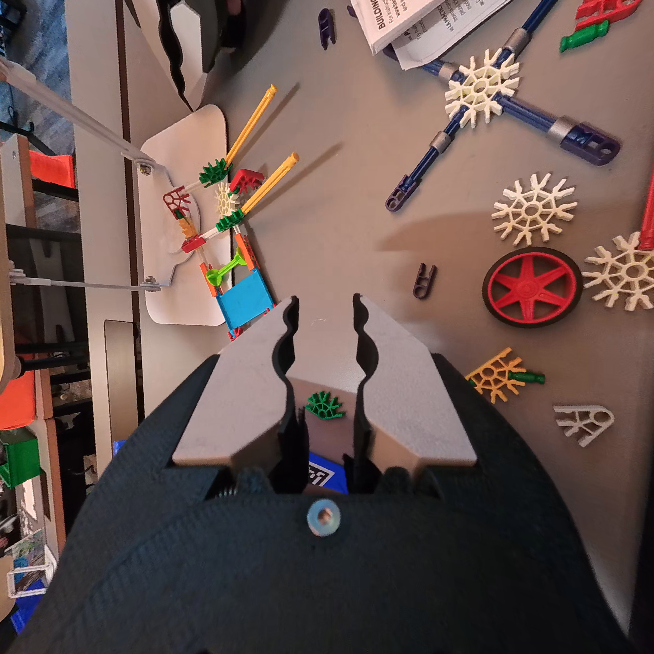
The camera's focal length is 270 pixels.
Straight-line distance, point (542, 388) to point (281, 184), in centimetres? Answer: approx 24.9 centimeters
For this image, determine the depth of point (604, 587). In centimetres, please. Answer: Estimated at 15.3 centimeters.
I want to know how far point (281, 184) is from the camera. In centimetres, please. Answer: Point (281, 184) sits about 24.6 centimeters away.
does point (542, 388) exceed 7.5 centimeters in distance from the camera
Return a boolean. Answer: true
